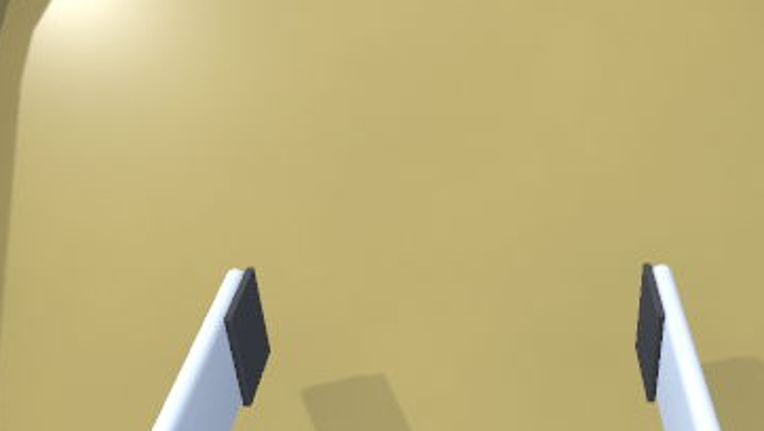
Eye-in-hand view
### What's the depth to the tray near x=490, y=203 in cm?
17.2 cm

### If I wanted my jaws lined up with the tray, how far would I slide sideways in cm?
right by 0.7 cm

### how far left right up down to get on point x=575, y=142
[cm]
right by 2.6 cm, up by 1.7 cm

### What is the remaining forward travel for the fingers to reach point x=575, y=142 in cm?
3.5 cm

